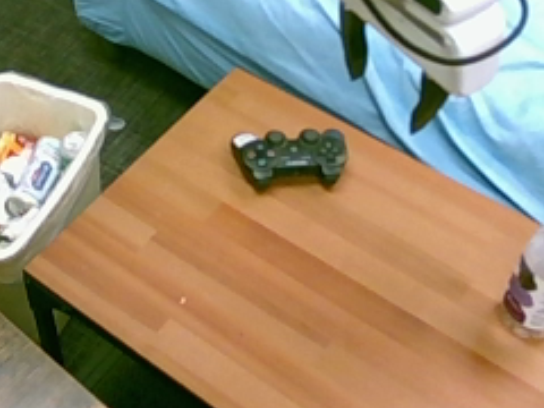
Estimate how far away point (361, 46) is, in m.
0.83
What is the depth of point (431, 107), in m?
0.78
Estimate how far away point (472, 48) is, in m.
0.67
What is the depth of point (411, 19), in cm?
71.7
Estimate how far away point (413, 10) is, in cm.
71.3
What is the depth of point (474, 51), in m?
0.67
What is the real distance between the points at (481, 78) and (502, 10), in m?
0.06
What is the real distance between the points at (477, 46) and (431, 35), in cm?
4.4
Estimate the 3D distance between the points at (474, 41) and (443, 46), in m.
0.03
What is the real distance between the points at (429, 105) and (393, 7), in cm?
9.8
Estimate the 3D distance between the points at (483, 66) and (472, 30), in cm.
4.0
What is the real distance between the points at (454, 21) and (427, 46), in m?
0.06
